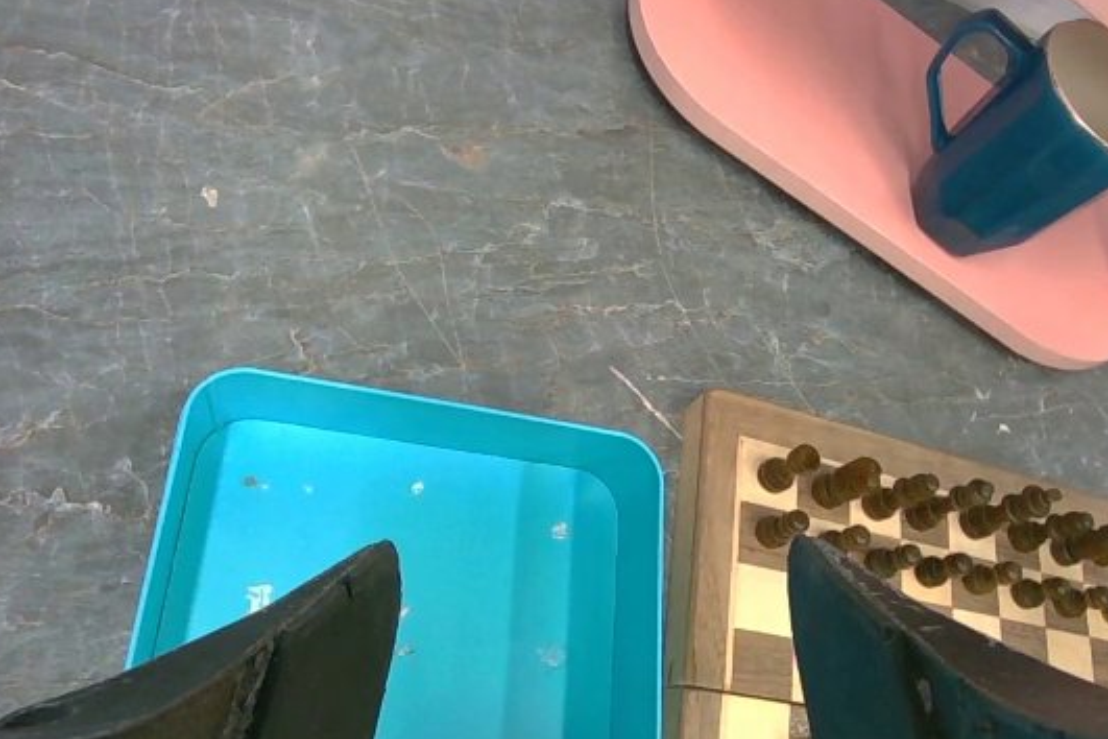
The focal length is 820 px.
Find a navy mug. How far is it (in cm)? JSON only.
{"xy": [1079, 115], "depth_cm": 37.6}
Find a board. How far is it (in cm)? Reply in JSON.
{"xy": [737, 725], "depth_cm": 34.9}
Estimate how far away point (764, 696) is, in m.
0.36
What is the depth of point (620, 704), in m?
0.35
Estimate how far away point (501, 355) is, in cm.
39.3
